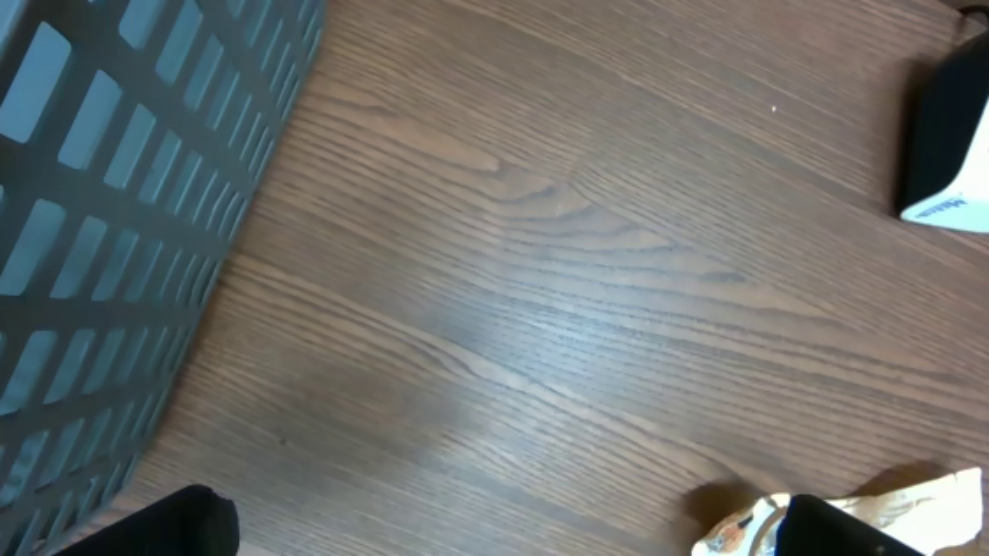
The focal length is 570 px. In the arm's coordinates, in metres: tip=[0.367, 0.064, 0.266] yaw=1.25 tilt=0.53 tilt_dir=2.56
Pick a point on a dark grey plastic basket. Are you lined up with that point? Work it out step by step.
Dark grey plastic basket: at (115, 108)
Going straight down, the gripper lands at: (436, 392)
Offset right in the picture ≈ -0.100 m
Offset up in the picture ≈ 0.095 m
Picture right, in the arm's axes = (cos(yaw), sin(yaw)) = (cos(1.25), sin(1.25)) = (0.315, 0.949)
Picture up, in the arm's axes = (-sin(yaw), cos(yaw)) = (-0.949, 0.315)
Move = offset right × picture right + offset up × picture up = -0.100 × (0.315, 0.949) + 0.095 × (-0.949, 0.315) = (-0.122, -0.065) m
New position = tip + move = (0.367, 0.064) + (-0.122, -0.065) = (0.245, -0.001) m
Distance to move = √((-0.122)² + (-0.065)²) = 0.138 m
Lined up (within 0.02 m)? 0.138 ≥ 0.02, so no
